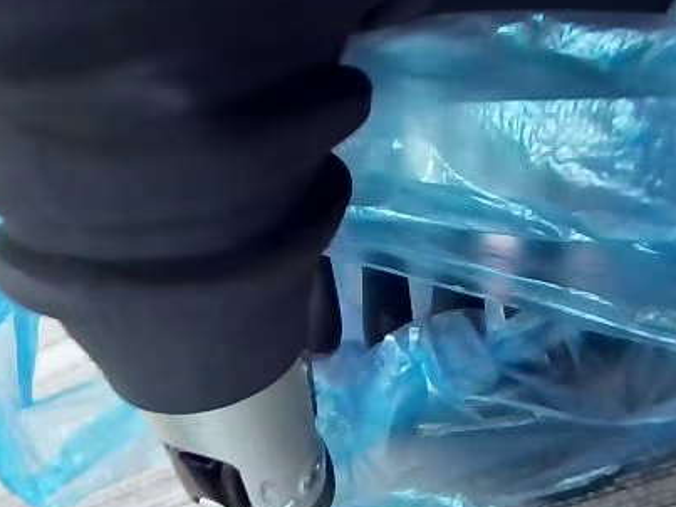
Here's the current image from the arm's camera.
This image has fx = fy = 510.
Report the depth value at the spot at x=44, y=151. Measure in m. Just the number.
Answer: 0.10
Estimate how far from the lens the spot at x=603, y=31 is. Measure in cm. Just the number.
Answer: 10
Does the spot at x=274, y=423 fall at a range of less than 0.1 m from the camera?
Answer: nope
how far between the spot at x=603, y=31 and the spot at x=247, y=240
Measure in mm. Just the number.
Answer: 86
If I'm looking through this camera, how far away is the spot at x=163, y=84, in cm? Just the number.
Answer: 9
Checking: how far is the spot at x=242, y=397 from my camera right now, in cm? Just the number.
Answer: 16
